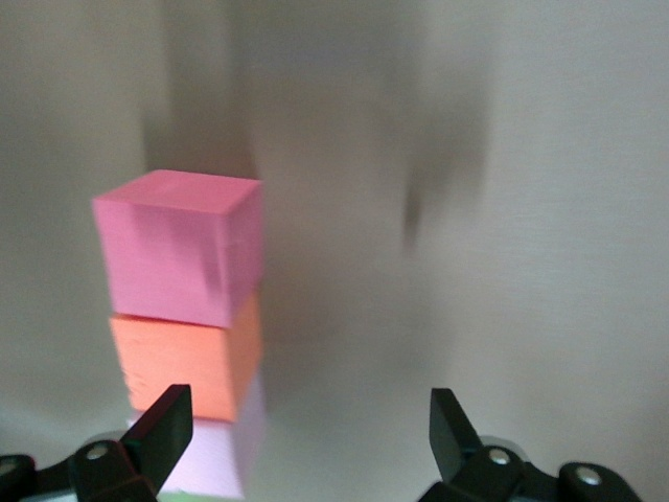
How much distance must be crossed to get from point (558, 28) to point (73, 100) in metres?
0.254

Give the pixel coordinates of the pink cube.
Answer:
[180, 246]

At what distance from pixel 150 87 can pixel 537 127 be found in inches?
7.81

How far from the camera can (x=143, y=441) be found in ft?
0.378

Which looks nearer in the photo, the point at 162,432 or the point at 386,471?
the point at 162,432

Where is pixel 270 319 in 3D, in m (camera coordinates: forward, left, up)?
(0.261, 0.043, -0.041)

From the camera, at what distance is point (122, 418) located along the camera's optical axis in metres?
0.346

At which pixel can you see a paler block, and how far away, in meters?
[209,455], 0.230 meters

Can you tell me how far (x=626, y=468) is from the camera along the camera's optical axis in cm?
23.7

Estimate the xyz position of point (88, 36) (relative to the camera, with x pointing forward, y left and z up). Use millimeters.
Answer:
(216, 134, 118)

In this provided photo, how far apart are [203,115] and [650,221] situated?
22.6 centimetres

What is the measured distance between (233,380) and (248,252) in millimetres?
70

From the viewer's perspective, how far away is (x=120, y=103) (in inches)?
8.95

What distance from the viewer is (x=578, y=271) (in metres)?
0.199

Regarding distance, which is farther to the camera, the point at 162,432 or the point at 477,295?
the point at 477,295

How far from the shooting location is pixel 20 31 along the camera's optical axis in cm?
22.6

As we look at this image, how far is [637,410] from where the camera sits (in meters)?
0.221

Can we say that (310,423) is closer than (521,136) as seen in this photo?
No

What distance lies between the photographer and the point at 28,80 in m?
0.236
